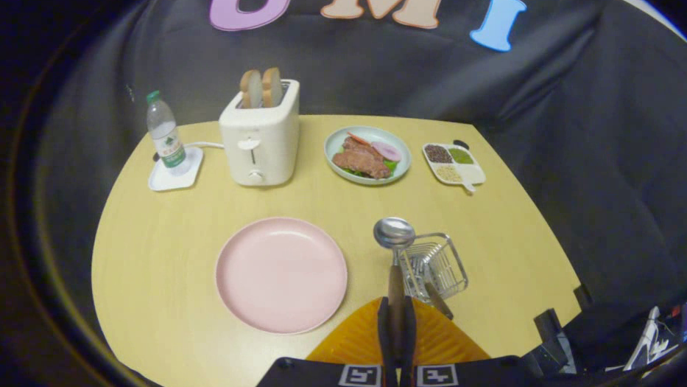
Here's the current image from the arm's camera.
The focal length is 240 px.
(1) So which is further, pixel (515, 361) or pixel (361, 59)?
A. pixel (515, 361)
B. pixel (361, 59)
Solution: B.
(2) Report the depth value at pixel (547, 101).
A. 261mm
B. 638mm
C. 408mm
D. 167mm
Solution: B.
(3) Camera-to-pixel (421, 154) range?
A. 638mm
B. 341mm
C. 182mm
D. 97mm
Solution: A.
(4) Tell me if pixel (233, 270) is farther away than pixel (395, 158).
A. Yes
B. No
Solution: B.
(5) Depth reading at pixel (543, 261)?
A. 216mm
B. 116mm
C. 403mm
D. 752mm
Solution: C.
